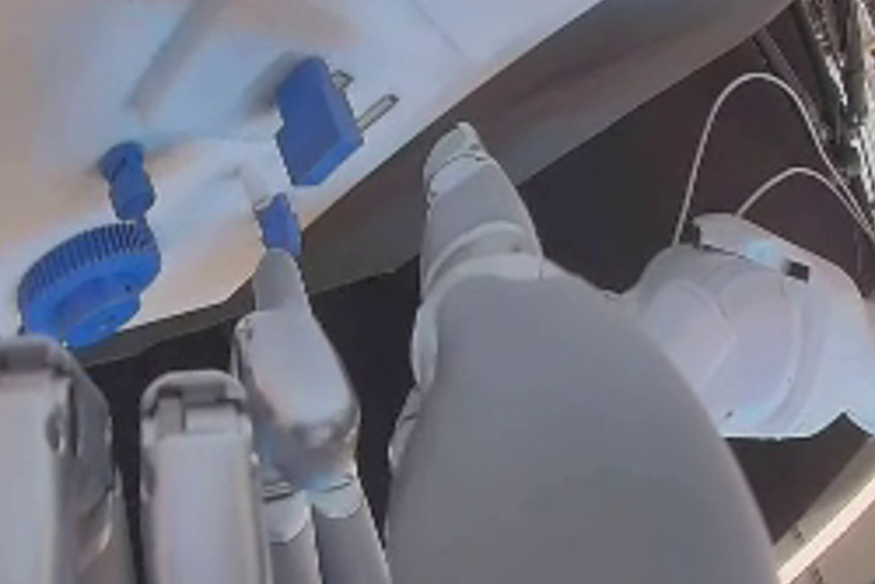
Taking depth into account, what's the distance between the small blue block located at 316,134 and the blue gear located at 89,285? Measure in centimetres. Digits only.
10.2
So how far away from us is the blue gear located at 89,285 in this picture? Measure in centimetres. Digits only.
15.3
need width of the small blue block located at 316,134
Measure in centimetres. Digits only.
2.2
